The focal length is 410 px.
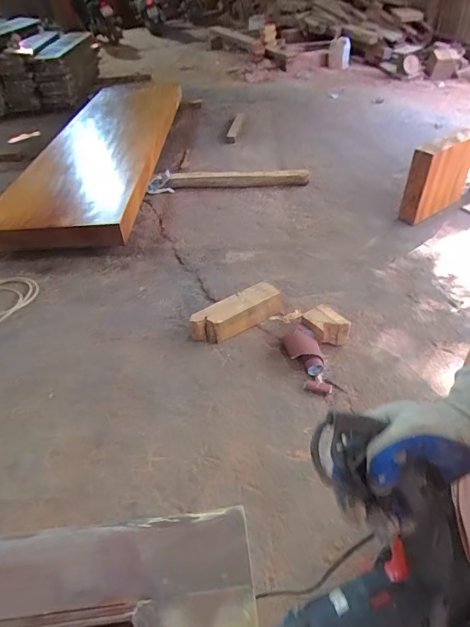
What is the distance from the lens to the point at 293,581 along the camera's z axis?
1.095m

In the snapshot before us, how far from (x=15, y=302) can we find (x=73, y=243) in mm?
496

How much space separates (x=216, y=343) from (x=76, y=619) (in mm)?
1389

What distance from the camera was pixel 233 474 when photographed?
4.471 feet

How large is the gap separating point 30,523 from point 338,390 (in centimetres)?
112.4

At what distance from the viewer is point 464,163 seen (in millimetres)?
2444

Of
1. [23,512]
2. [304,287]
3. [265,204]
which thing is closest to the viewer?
[23,512]

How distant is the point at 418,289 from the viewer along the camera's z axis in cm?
207.0

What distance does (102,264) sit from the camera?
2.468 m

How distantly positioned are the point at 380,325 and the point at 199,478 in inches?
41.87

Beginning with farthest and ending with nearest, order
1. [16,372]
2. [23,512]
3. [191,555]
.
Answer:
[16,372] → [23,512] → [191,555]

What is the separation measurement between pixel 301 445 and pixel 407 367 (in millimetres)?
581

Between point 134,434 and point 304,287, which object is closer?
point 134,434

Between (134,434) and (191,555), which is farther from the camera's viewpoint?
(134,434)

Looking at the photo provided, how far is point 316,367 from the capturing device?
1.652m

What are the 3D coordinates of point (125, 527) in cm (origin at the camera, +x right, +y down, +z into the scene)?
(-13.5, 26.4, 50.7)

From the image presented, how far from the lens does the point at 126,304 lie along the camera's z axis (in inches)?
83.55

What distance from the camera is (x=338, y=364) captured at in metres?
1.700

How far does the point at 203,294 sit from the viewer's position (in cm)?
214.6

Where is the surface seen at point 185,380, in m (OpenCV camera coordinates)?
(-0.205, 0.275, 1.694)

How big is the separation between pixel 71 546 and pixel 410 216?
2516mm

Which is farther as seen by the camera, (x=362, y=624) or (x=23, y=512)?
(x=23, y=512)

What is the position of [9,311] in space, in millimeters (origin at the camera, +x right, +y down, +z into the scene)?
(-1145, -12, 2086)
